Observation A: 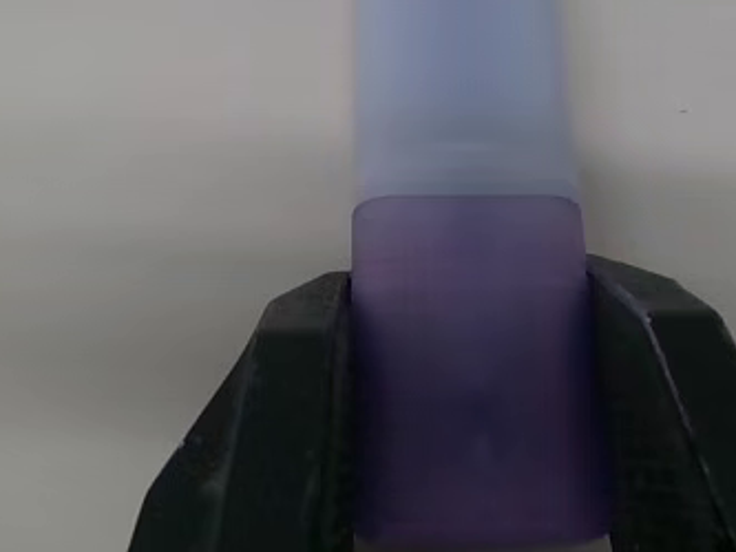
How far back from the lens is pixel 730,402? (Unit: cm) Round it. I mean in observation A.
about 7cm
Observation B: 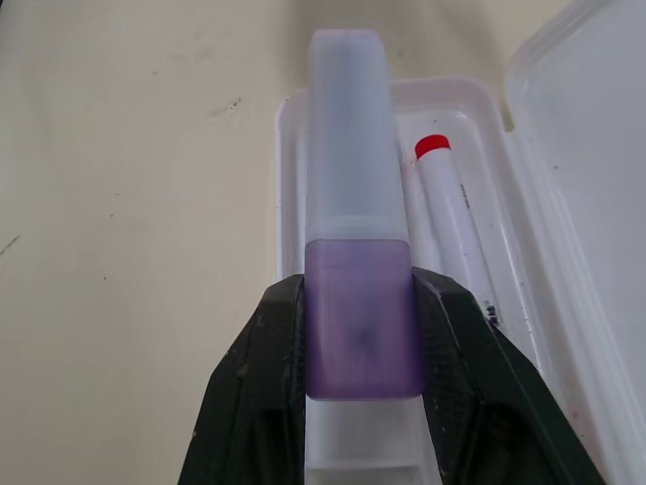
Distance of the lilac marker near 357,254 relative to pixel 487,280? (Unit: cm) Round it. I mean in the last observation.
about 7cm
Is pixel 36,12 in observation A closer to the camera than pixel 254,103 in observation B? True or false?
true
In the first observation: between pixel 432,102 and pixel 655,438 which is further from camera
pixel 432,102
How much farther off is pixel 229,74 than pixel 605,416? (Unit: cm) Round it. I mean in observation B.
about 8cm
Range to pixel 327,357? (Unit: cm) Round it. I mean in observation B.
about 8cm
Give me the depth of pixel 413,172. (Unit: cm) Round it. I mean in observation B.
about 16cm
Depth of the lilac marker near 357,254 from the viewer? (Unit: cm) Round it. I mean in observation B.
about 9cm
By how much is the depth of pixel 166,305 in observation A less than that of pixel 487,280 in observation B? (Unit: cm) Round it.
4cm
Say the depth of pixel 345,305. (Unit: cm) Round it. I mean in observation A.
about 9cm
